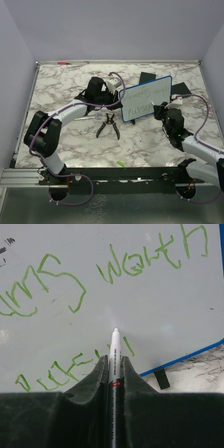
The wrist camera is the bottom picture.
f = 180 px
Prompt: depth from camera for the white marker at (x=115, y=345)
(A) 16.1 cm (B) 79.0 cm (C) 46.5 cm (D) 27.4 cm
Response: (A)

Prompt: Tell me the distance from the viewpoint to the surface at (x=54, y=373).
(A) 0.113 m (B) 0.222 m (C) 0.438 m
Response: (B)

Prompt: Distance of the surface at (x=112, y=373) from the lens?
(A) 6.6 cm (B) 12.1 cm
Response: (B)

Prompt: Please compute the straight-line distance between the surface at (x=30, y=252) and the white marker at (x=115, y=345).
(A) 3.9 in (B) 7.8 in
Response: (A)

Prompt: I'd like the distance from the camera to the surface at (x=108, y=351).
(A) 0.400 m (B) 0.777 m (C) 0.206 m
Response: (C)

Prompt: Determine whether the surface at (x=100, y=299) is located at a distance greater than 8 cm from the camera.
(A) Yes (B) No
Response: (A)

